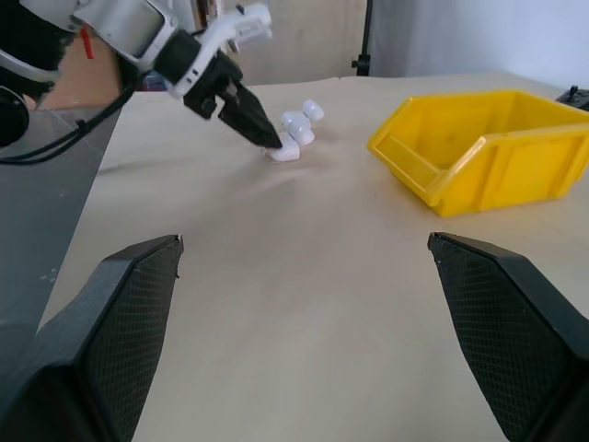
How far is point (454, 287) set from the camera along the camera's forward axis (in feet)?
0.29

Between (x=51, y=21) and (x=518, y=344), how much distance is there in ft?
1.15

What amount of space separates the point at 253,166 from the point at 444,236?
1.040ft

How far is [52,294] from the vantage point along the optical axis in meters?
0.24

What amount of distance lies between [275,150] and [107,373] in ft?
1.16

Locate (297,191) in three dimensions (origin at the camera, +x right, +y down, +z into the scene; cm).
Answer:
(0.8, -3.1, 35.7)

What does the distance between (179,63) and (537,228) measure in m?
0.33

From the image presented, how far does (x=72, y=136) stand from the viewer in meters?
0.35

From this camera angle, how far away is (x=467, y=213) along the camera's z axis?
0.32 meters

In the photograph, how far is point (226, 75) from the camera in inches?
12.70

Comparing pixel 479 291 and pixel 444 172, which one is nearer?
pixel 479 291

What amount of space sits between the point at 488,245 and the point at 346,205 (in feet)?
0.83

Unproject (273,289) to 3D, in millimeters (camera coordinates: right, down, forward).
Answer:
(-11, 45, 244)

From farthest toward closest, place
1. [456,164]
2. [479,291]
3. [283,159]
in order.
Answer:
[283,159] → [456,164] → [479,291]

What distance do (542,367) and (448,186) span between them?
251mm

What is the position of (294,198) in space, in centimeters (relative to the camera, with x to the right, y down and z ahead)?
(0.5, -2.3, 34.5)

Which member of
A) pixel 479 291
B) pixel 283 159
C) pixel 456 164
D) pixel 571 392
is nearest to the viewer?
pixel 571 392

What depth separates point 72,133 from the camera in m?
0.34

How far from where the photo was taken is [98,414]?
5.9 cm

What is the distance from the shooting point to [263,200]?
34.1cm

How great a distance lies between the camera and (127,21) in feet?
0.92

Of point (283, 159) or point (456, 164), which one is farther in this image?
point (283, 159)
